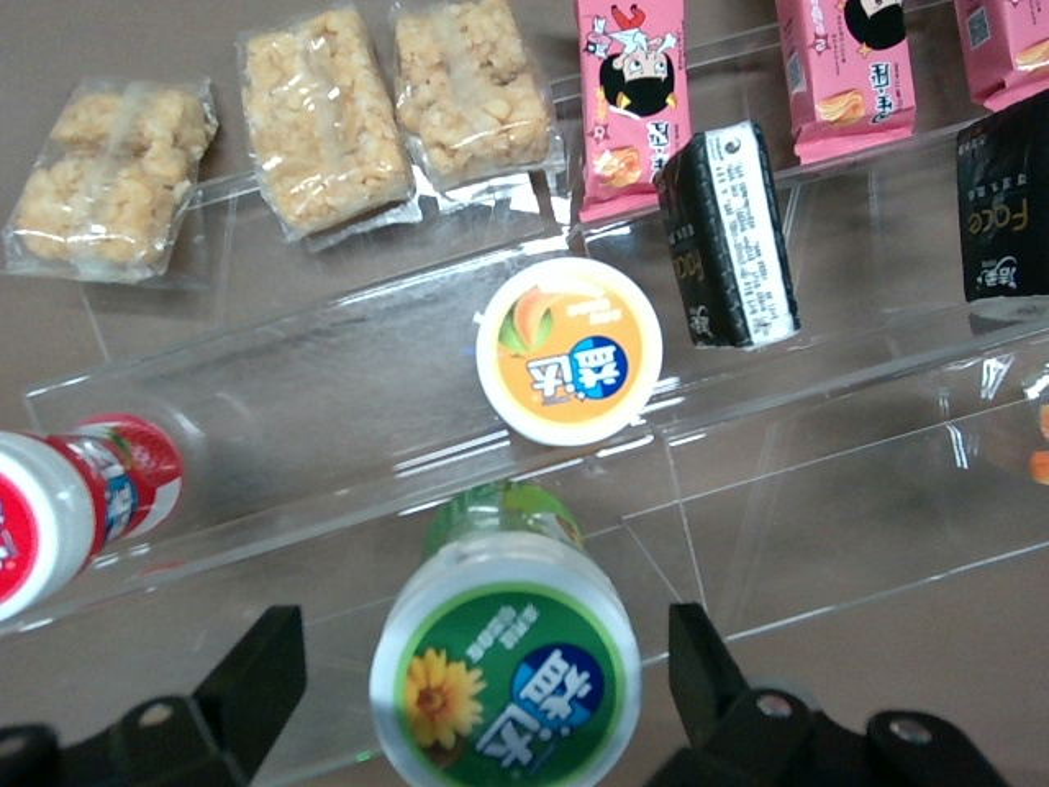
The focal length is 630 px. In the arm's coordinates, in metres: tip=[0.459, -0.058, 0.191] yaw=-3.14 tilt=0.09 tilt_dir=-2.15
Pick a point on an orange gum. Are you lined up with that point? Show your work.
Orange gum: pixel (569, 353)
Going straight down, the gripper lands at: (492, 611)
Gap right in the image ≈ 0.023 m
Gap up in the image ≈ 0.063 m
Image right, in the arm's axes = (cos(yaw), sin(yaw)) = (cos(-3.14), sin(-3.14)) = (-1.000, -0.002)
Image up, in the arm's axes = (-sin(yaw), cos(yaw)) = (0.002, -1.000)
Move = gap right × image right + gap up × image up = 0.023 × (-1.000, -0.002) + 0.063 × (0.002, -1.000) = (-0.023, -0.063) m
Goal = tip + move = (0.459, -0.058) + (-0.023, -0.063) = (0.436, -0.121) m
Length of the move = √((-0.023)² + (-0.063)²) = 0.067 m
Lined up (within 0.02 m)? 0.067 ≥ 0.02, so no
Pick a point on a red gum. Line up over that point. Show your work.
Red gum: pixel (66, 500)
Going straight down, the gripper lands at: (492, 611)
Gap right in the image ≈ -0.124 m
Gap up in the image ≈ 0.023 m
Image right, in the arm's axes = (cos(yaw), sin(yaw)) = (cos(-3.14), sin(-3.14)) = (-1.000, -0.002)
Image up, in the arm's axes = (-sin(yaw), cos(yaw)) = (0.002, -1.000)
Move = gap right × image right + gap up × image up = -0.124 × (-1.000, -0.002) + 0.023 × (0.002, -1.000) = (0.124, -0.023) m
Goal = tip + move = (0.459, -0.058) + (0.124, -0.023) = (0.583, -0.081) m
Length of the move = √(0.124² + (-0.023)²) = 0.126 m
Already lined up (within 0.02 m)? 0.126 ≥ 0.02, so no
